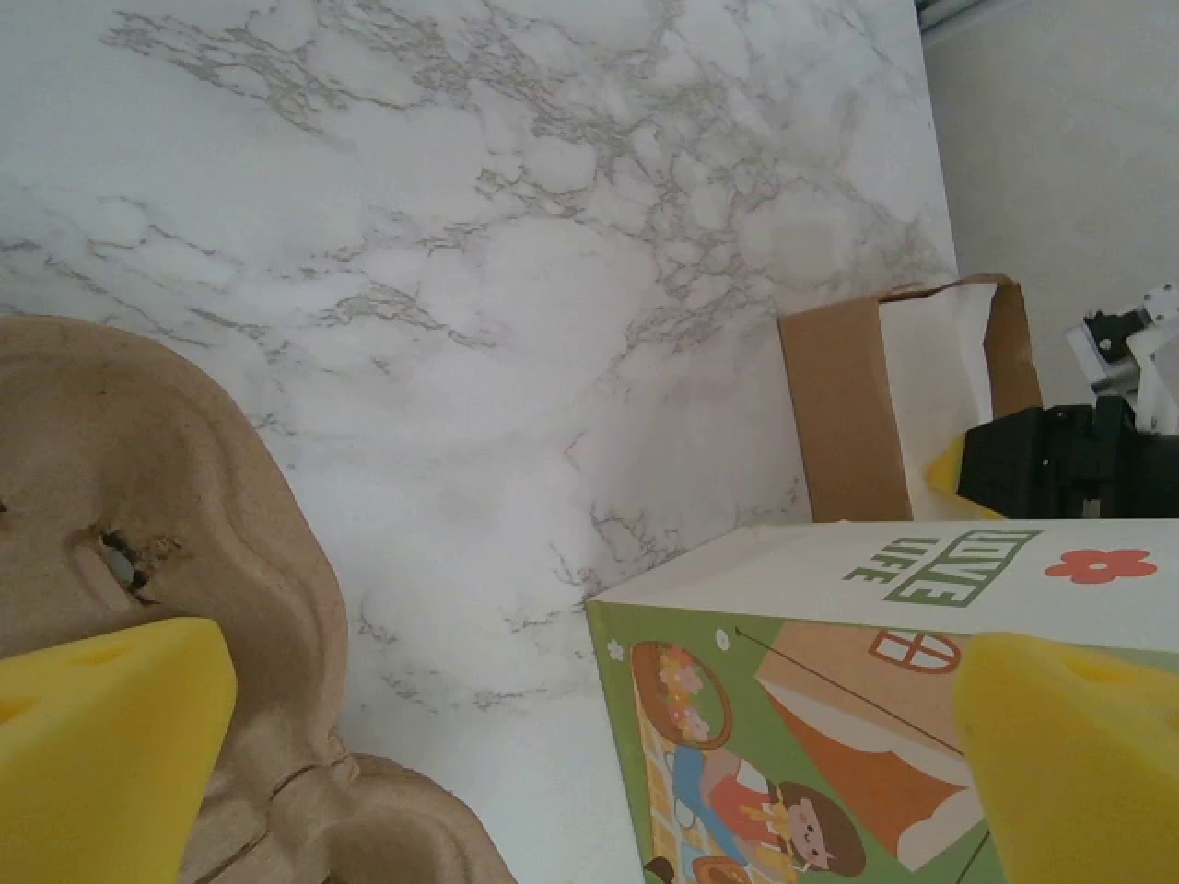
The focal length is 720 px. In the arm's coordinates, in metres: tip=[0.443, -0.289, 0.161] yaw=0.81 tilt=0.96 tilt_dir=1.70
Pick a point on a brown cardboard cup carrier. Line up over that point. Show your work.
Brown cardboard cup carrier: at (148, 498)
Going straight down, the gripper lands at: (343, 623)
Gap right in the picture ~ -0.037 m
Gap up in the picture ~ 0.026 m
Picture right, in the arm's axes = (cos(yaw), sin(yaw)) = (cos(0.81), sin(0.81)) = (0.689, 0.724)
Picture up, in the arm's axes = (-sin(yaw), cos(yaw)) = (-0.724, 0.689)
Move = gap right * picture right + gap up * picture up = -0.037 * (0.689, 0.724) + 0.026 * (-0.724, 0.689) = (-0.044, -0.009) m
Goal = tip + move = (0.443, -0.289) + (-0.044, -0.009) = (0.399, -0.298) m
Length of the move = sqrt((-0.044)**2 + (-0.009)**2) = 0.045 m
Lined up before the move (within 0.02 m)? 0.045 >= 0.02, so no
